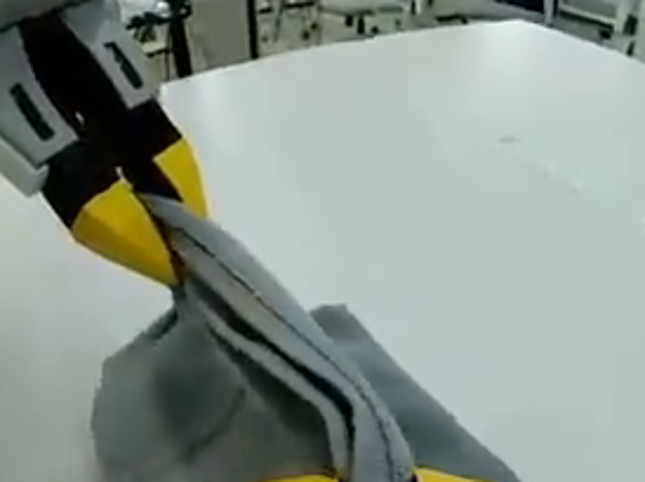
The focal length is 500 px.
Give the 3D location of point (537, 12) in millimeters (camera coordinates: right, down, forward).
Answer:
(1122, -1231, 2281)

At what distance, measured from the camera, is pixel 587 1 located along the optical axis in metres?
2.314

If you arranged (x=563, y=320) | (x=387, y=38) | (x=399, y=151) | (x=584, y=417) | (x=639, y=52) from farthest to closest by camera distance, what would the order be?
1. (x=639, y=52)
2. (x=387, y=38)
3. (x=399, y=151)
4. (x=563, y=320)
5. (x=584, y=417)

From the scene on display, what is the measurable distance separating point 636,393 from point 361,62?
27.34 inches

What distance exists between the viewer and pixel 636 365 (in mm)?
279

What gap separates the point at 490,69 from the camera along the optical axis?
76.5 cm

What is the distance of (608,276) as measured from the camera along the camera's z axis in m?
0.351

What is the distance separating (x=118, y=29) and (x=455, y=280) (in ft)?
0.927

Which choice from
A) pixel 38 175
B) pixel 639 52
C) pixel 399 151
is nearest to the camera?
pixel 38 175

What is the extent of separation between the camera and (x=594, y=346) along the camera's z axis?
297 mm

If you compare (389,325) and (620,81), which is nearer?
(389,325)

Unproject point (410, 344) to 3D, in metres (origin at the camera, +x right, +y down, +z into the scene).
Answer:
(0.057, 0.067, 0.316)

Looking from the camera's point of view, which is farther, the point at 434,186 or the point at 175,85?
the point at 175,85

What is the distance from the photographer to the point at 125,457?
0.839 ft

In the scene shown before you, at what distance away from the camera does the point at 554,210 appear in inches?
16.85

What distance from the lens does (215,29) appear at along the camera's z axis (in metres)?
2.249

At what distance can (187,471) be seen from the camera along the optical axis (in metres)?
0.251

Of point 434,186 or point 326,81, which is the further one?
point 326,81

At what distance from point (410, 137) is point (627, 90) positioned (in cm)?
45.4

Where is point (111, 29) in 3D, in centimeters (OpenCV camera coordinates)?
(-9.7, -9.5, 19.7)

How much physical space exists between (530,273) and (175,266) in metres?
0.278

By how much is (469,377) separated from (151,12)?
779mm

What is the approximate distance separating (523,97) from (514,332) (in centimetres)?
46.8
